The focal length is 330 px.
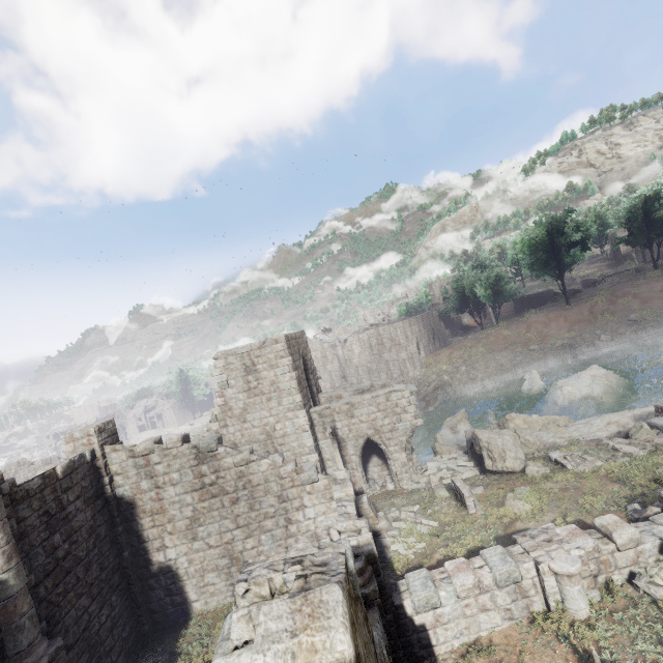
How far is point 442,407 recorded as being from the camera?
36312 mm

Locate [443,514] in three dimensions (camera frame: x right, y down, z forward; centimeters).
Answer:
(481, 782, 1418)

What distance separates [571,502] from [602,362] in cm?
2798

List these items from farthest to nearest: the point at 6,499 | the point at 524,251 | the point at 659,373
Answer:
the point at 524,251 → the point at 659,373 → the point at 6,499

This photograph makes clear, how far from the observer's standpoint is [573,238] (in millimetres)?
38906

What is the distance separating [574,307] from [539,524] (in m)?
40.0

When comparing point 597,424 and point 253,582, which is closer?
point 253,582

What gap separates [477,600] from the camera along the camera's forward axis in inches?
345

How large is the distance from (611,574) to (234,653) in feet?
33.6

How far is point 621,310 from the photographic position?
1522 inches

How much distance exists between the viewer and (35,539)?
9945mm

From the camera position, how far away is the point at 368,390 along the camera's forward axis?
21.9 metres

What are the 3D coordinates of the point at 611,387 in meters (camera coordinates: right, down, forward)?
(22.41, 4.52, 26.52)

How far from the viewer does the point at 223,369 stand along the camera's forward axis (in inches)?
724

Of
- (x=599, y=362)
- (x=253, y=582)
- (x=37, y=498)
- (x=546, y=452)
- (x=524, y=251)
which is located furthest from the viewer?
(x=524, y=251)

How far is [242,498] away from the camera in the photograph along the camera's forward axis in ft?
43.8

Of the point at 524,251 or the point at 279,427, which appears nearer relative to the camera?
the point at 279,427

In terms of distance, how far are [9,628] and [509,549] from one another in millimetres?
13188

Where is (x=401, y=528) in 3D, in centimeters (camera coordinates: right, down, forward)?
(289, 817, 1372)

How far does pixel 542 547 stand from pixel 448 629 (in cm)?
335

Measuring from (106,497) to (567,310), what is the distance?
50.0m

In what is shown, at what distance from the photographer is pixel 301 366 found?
20.1 meters
